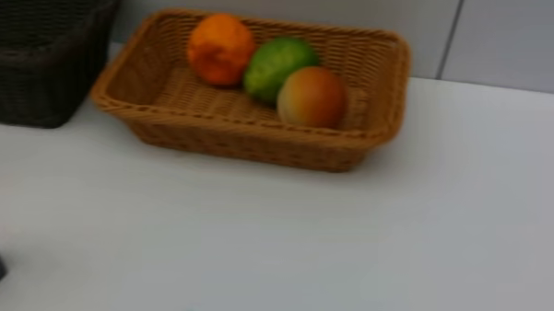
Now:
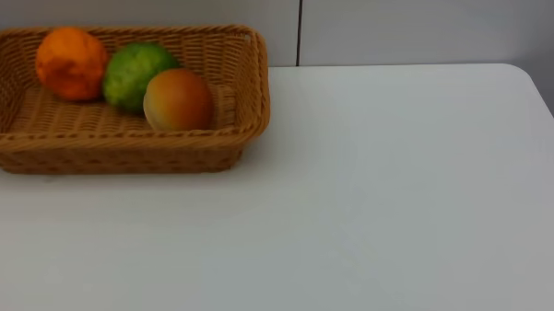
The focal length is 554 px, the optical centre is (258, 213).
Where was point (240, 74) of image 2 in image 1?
[378, 80]
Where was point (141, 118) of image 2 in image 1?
[272, 109]
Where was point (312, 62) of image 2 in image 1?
[456, 77]
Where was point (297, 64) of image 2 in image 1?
[440, 78]
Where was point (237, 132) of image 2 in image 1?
[364, 136]
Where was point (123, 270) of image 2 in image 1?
[230, 251]
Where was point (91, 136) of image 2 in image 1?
[225, 120]
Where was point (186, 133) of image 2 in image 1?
[314, 130]
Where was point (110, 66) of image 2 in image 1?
[254, 57]
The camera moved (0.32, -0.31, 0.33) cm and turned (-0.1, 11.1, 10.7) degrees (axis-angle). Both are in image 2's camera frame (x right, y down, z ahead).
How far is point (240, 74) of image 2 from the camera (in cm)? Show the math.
Match in image 1: (378, 80)
Lens distortion: small
Without the rotation = (378, 80) rotated by (0.1, -11.1, -10.7) degrees = (243, 72)
Parallax in x = 243 - 240 = 3 px, too small to triangulate
Estimated depth ≈ 62.6 cm
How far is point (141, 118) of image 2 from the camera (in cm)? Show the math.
Match in image 1: (272, 109)
Lens distortion: small
Without the rotation = (272, 109) rotated by (0.1, -11.1, -10.7) degrees = (144, 116)
Parallax in x = 144 - 141 = 3 px, too small to triangulate
Estimated depth ≈ 59.1 cm
